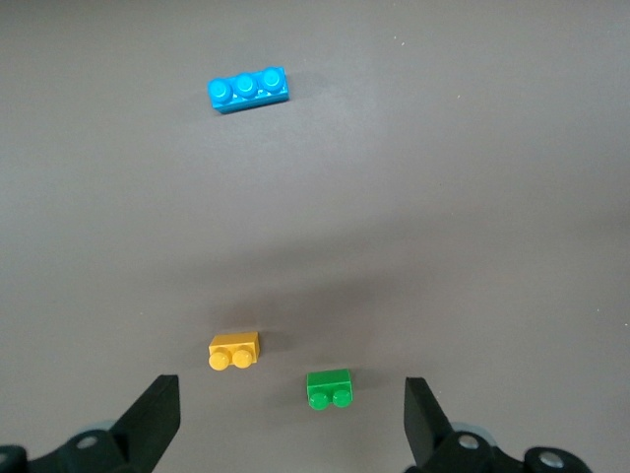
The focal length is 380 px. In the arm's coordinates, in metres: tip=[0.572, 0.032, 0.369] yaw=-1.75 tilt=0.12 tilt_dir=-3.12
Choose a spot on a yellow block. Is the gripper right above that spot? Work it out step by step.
Yellow block: pixel (235, 351)
Where the gripper would land: (304, 231)
Offset right in the picture: about -0.096 m
Offset up in the picture: about -0.155 m
Picture right, in the arm's axes = (cos(yaw), sin(yaw)) = (cos(-1.75), sin(-1.75)) = (-0.178, -0.984)
Picture up, in the arm's axes = (-sin(yaw), cos(yaw)) = (0.984, -0.178)
Move = offset right * picture right + offset up * picture up = -0.096 * (-0.178, -0.984) + (-0.155) * (0.984, -0.178) = (-0.135, 0.122) m
Goal = tip + move = (0.572, 0.032) + (-0.135, 0.122) = (0.437, 0.154) m
Distance to move = sqrt((-0.135)^2 + 0.122^2) = 0.182 m
Lined up (within 0.02 m)? 0.182 >= 0.02, so no
